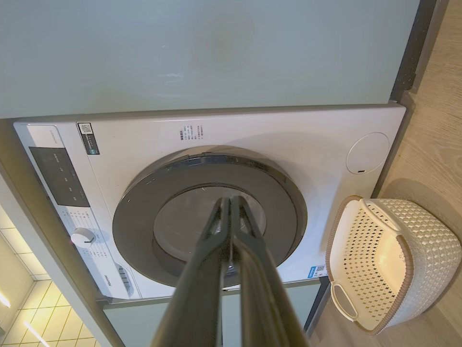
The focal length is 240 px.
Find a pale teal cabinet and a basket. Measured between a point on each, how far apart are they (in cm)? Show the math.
Pale teal cabinet: at (167, 47), depth ≈ 39.9 cm
Basket: at (427, 240), depth ≈ 42.3 cm
Offset in the image plane ≈ 58.0 cm
Depth offset = 42.3 − 39.9 = 2.4 cm
Straight-line distance = √(offset in the image plane² + depth offset²) = √(58.0² + 2.4²) = 58.0 cm
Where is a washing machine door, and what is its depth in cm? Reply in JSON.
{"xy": [142, 211], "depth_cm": 55.1}
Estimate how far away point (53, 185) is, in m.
0.50
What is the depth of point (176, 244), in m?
0.68
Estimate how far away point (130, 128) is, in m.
0.46
